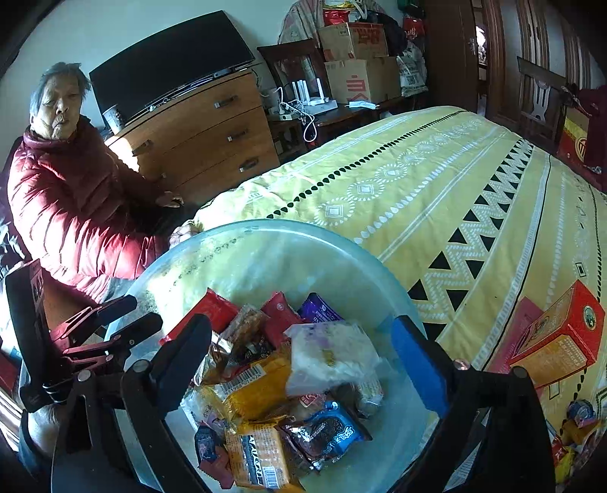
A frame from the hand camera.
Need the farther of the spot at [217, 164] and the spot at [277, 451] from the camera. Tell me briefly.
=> Farther: the spot at [217, 164]
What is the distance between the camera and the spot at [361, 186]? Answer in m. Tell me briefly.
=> About 0.491m.
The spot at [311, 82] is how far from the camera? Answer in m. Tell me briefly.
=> Roughly 1.166m.
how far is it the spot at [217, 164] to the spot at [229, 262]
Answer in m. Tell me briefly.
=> Around 0.783m.
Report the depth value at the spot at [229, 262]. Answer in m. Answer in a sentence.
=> The spot at [229, 262] sits about 0.402m away.
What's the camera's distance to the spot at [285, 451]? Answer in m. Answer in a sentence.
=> It's roughly 0.154m from the lens.
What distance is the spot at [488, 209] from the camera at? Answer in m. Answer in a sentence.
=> The spot at [488, 209] sits about 0.375m away.
